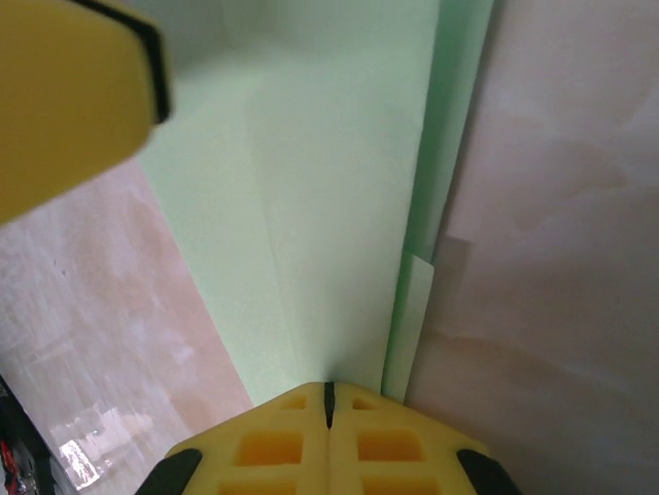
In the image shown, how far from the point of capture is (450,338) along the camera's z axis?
0.239 feet

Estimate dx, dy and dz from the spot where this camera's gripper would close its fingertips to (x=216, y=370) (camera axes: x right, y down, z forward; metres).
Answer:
(-0.036, 0.002, 0.032)

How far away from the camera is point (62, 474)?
296 mm

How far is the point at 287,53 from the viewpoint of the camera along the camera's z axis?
79 mm

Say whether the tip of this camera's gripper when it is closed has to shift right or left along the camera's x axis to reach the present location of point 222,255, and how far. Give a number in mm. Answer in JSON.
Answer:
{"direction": "left", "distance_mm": 29}

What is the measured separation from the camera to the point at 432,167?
0.221 feet

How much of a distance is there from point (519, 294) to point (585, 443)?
25mm

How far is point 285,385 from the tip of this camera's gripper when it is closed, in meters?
0.016

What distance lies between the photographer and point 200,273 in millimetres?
118

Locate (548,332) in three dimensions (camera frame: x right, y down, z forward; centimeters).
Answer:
(3.4, 1.2, 6.2)

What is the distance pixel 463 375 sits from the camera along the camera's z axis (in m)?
0.073

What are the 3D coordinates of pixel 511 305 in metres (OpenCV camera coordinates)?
(0.029, 0.009, 0.065)

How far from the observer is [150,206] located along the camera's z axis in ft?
0.418

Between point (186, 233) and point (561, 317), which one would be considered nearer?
point (561, 317)

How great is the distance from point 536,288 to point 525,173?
17 millimetres

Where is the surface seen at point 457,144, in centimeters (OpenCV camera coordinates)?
(2.0, -1.7, 6.4)

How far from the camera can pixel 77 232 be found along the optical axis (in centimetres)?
17.0

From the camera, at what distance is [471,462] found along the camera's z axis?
60 mm

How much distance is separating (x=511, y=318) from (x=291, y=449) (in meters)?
0.044

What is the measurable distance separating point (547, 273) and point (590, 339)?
0.037ft

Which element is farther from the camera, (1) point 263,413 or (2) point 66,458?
(2) point 66,458

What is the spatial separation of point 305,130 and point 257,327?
0.052 metres

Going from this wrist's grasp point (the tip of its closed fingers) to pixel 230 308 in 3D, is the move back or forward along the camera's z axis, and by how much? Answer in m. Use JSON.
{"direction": "forward", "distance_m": 0.019}

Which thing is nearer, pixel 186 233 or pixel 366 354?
pixel 366 354

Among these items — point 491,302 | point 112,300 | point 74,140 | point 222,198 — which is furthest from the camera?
point 112,300

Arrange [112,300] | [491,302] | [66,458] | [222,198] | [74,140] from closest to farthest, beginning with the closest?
[74,140] → [491,302] → [222,198] → [112,300] → [66,458]
